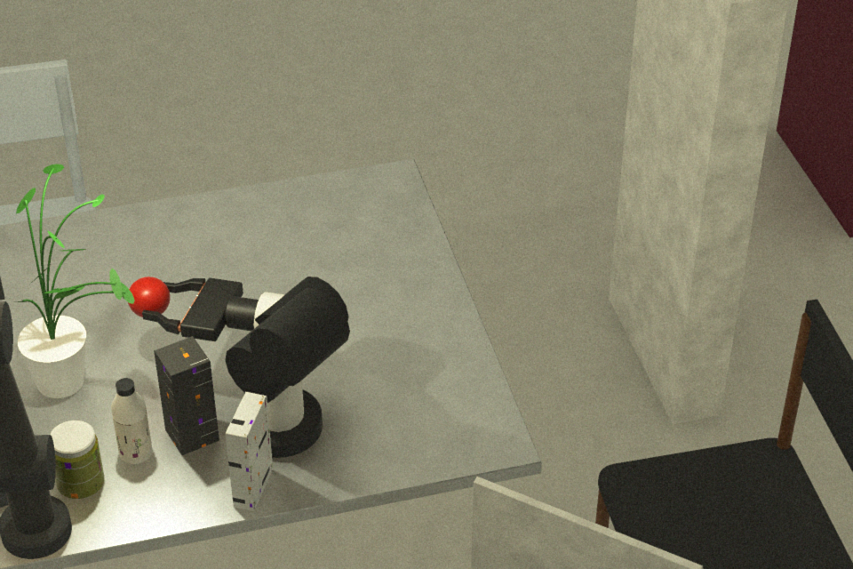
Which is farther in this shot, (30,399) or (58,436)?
(30,399)

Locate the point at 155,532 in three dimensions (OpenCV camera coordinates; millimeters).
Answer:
(-435, 398, 2793)

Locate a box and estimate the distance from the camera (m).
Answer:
(249, 451), 2.736 m

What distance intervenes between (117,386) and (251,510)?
0.296 metres

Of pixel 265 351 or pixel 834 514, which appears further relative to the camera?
pixel 834 514

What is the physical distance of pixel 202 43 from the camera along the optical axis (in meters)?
5.509

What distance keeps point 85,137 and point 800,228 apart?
208.5 centimetres

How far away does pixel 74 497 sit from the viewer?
2836mm

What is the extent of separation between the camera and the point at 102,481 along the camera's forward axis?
2.857 m

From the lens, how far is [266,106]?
5.258 m

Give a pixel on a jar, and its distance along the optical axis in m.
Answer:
(77,460), 2.782 m

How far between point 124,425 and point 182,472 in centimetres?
12.9

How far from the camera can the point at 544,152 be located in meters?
5.089

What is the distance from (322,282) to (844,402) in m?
1.028

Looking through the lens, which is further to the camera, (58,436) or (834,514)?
(834,514)

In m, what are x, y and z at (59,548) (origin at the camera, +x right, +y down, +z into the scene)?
(-0.582, 0.417, 2.760)

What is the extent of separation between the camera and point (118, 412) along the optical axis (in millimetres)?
2829

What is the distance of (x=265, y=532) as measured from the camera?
13.190 ft

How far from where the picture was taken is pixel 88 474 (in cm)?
281.1
